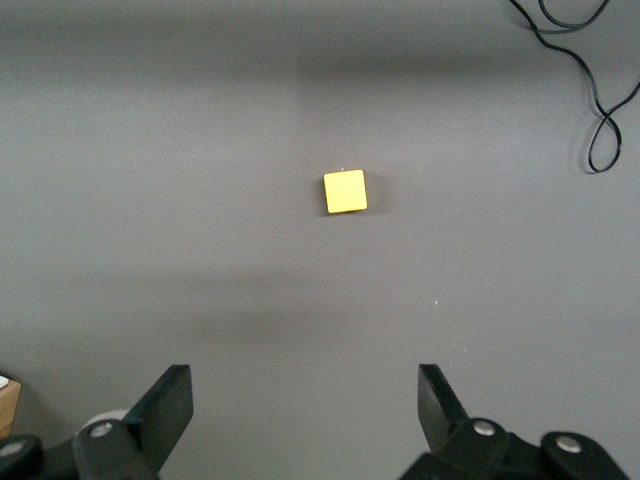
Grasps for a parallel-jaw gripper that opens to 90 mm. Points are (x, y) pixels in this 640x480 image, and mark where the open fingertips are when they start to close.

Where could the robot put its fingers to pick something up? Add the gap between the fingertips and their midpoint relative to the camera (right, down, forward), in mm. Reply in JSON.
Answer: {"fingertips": [[320, 193], [372, 187]], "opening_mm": 71, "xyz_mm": [32, -69, 528]}

